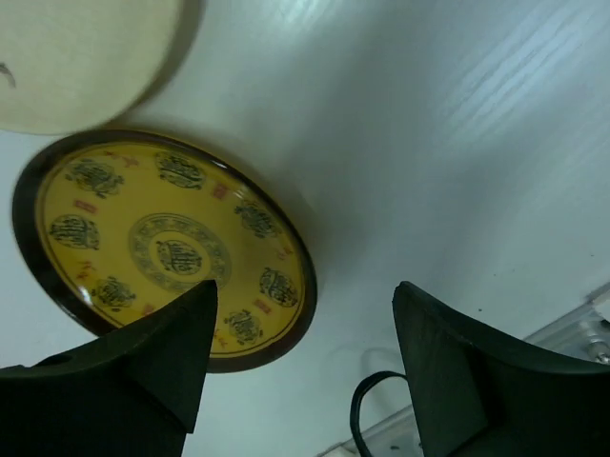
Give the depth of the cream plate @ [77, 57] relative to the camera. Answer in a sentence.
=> Seen from the camera, the cream plate @ [77, 57] lies at a depth of 5.5 inches.
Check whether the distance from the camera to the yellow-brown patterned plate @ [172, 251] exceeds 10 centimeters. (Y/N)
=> Y
